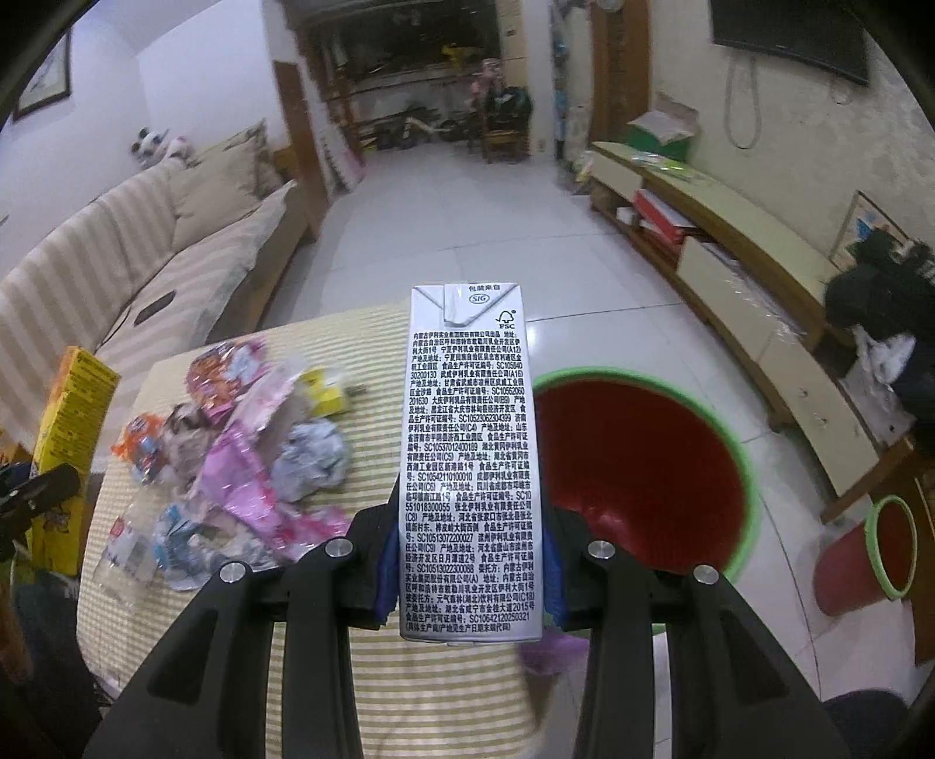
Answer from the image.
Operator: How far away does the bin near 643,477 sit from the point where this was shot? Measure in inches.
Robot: Estimated at 15.3 inches.
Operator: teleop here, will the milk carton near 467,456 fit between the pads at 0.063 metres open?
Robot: Yes.
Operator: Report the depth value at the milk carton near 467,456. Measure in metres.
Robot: Looks like 0.098 metres.
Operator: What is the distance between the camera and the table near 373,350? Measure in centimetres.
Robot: It's roughly 41.8 centimetres from the lens.
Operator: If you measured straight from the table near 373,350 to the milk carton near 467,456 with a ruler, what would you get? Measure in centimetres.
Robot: The distance is about 34.7 centimetres.
